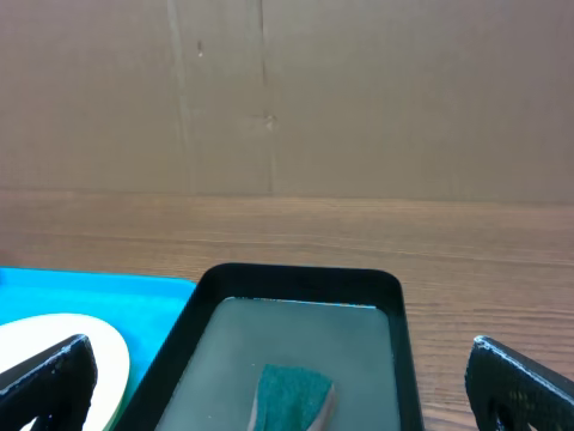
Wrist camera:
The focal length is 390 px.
- If I drew a straight line from the spot at (248,165) to the spot at (163,52), how long would it be in mm? A rough figure will do.
- ~216 mm
- How far away from the viewer does the spot at (141,234) sit in mm? A rough figure will do.
- ~551 mm
- How far does the camera sit from the spot at (30,18) in mm? A rough figure will do.
- ~602 mm
- Estimate how far from the lens the spot at (248,165) is. (Unit: mm) A rough figure will do.
- ~639 mm
